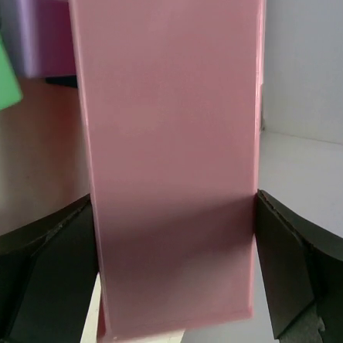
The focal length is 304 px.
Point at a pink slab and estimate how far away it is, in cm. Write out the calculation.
Pixel: (171, 126)
Edge pixels: (88, 156), (258, 156)
Apparent size = 258 - 88 = 170 px
True size ≈ 6.7 cm
Depth = focal length * true size / apparent size = 304 * 6.7 / 170 = 12.0 cm
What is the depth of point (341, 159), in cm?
64.2
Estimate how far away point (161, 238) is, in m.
0.125
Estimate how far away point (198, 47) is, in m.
0.106
